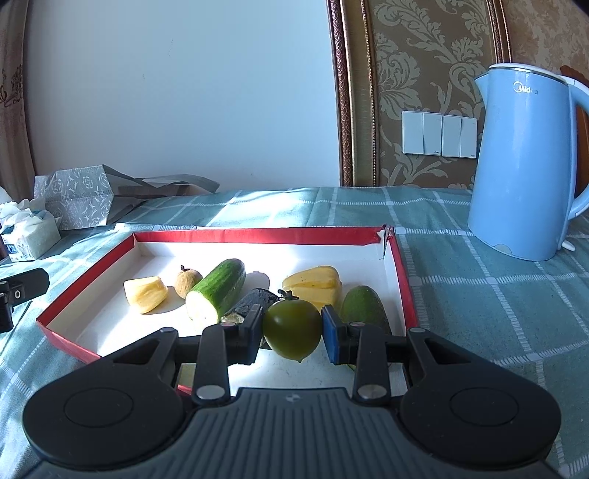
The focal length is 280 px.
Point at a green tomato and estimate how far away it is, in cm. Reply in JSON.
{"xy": [292, 328], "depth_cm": 12.4}
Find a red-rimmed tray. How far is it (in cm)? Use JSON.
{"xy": [254, 234], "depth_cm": 29.8}
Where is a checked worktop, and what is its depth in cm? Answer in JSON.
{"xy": [478, 294], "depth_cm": 21.1}
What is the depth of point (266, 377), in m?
0.166
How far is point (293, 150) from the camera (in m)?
0.620
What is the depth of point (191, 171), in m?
0.690
